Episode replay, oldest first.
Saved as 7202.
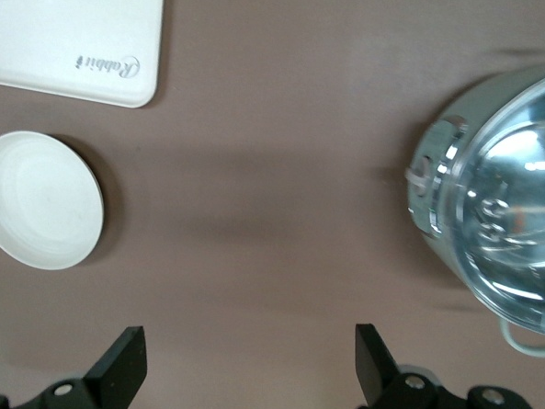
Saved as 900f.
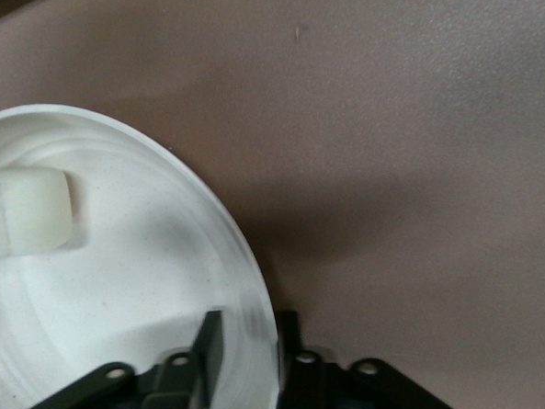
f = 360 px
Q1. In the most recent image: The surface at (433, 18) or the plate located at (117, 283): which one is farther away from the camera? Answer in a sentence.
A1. Depth comparison of the surface at (433, 18) and the plate located at (117, 283): the farther is the plate located at (117, 283).

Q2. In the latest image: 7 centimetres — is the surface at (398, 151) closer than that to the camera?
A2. Nope.

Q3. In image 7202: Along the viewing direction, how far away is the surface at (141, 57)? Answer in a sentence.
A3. The surface at (141, 57) appears at a camera distance of 43.5 centimetres.

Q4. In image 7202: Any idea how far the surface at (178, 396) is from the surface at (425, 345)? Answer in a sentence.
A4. The distance of the surface at (178, 396) from the surface at (425, 345) is about 38.6 centimetres.

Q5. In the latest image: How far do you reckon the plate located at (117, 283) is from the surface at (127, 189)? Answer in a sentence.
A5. The actual distance between the plate located at (117, 283) and the surface at (127, 189) is close to 5.0 centimetres.

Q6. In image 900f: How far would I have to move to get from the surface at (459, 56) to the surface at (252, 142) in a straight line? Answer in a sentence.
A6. A straight line from the surface at (459, 56) to the surface at (252, 142) would be 7.8 centimetres long.

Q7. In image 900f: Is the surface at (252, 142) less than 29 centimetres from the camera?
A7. Yep.

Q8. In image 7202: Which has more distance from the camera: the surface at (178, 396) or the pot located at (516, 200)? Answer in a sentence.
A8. When the pot located at (516, 200) and the surface at (178, 396) are compared by camera distance, the farther is the surface at (178, 396).

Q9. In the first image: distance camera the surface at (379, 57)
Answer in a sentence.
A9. The photo places the surface at (379, 57) at a depth of 39.5 centimetres.

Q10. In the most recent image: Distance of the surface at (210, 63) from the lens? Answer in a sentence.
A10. The z-distance from the camera to the surface at (210, 63) is 13.9 centimetres.

